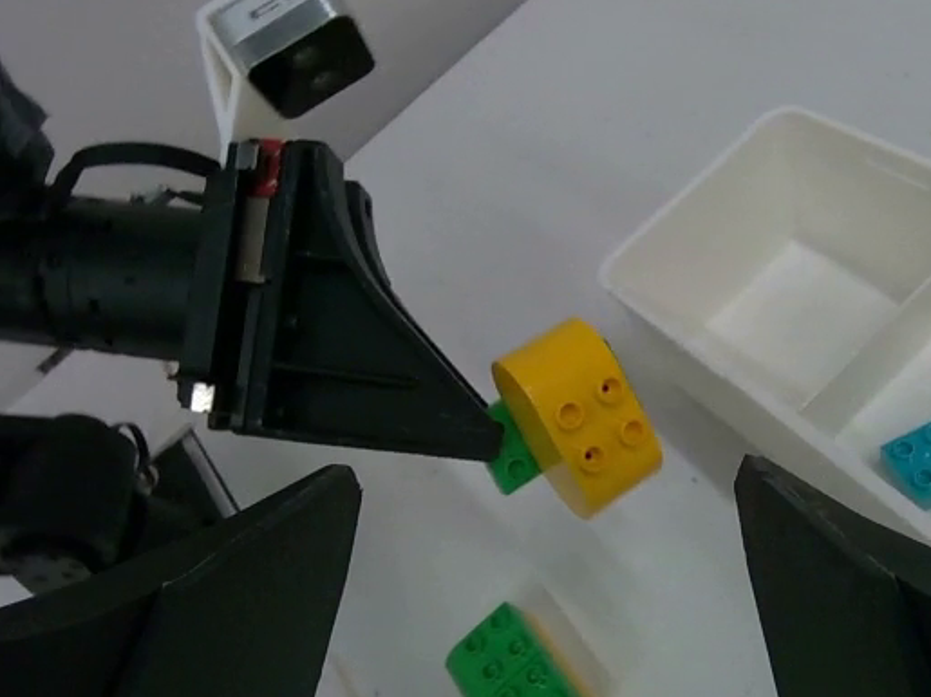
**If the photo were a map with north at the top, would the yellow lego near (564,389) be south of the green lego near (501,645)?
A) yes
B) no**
B

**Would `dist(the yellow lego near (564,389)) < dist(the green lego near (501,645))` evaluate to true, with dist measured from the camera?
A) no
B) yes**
B

